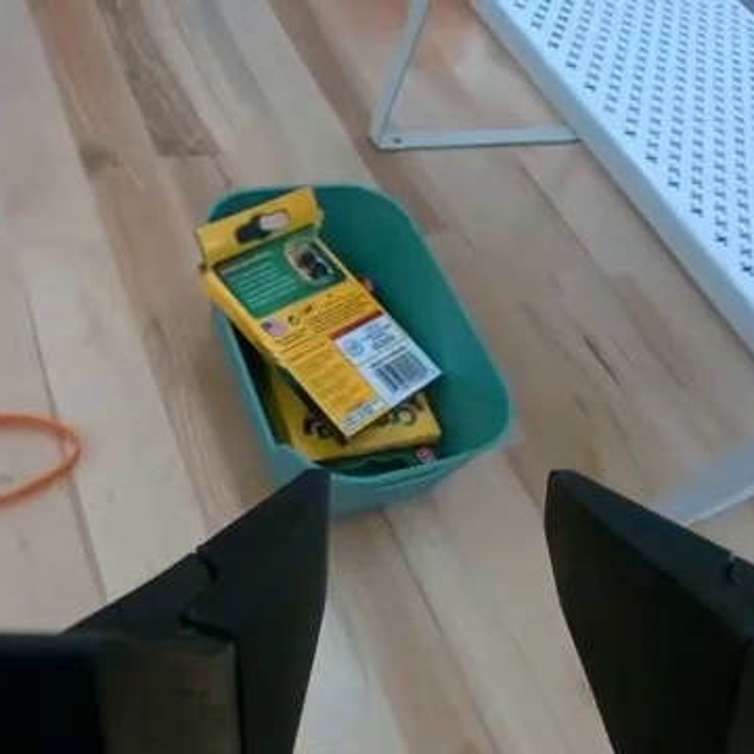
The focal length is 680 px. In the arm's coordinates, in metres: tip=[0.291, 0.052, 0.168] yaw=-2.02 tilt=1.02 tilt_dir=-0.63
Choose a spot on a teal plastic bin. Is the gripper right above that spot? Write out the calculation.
Teal plastic bin: at (470, 378)
Going straight down, the gripper lands at: (268, 720)
Gap right in the picture ≈ 0.073 m
Gap up in the picture ≈ 0.141 m
Picture right, in the arm's axes = (cos(yaw), sin(yaw)) = (cos(-2.02), sin(-2.02)) = (-0.434, -0.901)
Picture up, in the arm's axes = (-sin(yaw), cos(yaw)) = (0.901, -0.434)
Move = gap right × picture right + gap up × picture up = 0.073 × (-0.434, -0.901) + 0.141 × (0.901, -0.434) = (0.095, -0.127) m
Goal = tip + move = (0.291, 0.052) + (0.095, -0.127) = (0.386, -0.075) m
Distance to move = √(0.095² + (-0.127)²) = 0.159 m
Lined up (within 0.02 m)? 0.159 ≥ 0.02, so no
